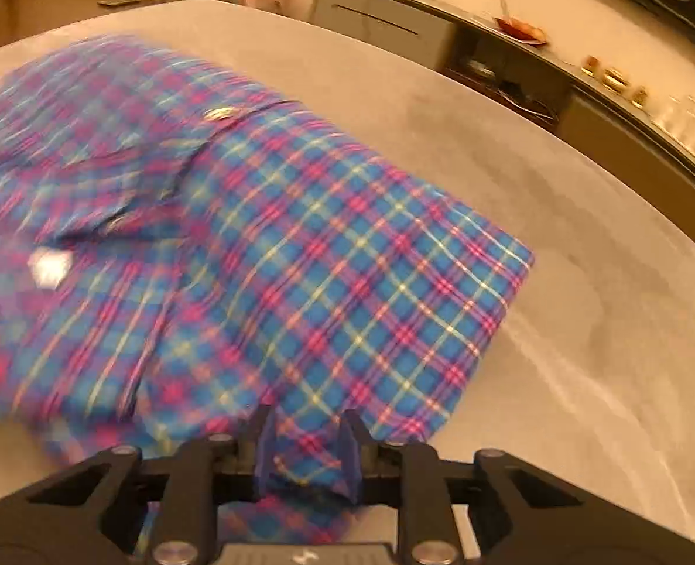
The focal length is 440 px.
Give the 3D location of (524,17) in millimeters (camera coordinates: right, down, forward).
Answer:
(768, -1143, 1504)

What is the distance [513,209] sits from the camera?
13.50 inches

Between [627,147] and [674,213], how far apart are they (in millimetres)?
291

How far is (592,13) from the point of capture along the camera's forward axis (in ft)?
4.35

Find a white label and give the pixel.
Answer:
(49, 269)

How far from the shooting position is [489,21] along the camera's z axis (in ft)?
5.08

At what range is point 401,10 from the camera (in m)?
1.47

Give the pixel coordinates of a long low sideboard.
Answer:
(566,79)

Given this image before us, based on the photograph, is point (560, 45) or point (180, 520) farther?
point (560, 45)

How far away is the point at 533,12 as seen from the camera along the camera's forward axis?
1471mm

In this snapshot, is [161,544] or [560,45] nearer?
[161,544]

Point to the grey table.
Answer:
(596, 290)

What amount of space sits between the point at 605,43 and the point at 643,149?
0.54 meters

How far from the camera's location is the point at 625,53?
4.397 feet

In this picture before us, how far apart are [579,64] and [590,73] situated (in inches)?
3.21

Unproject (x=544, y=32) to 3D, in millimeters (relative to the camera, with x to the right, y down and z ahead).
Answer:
(803, -1020, 1421)

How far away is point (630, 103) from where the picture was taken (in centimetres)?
136.4

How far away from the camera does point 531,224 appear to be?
1.084 ft

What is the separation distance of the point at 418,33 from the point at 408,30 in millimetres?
46
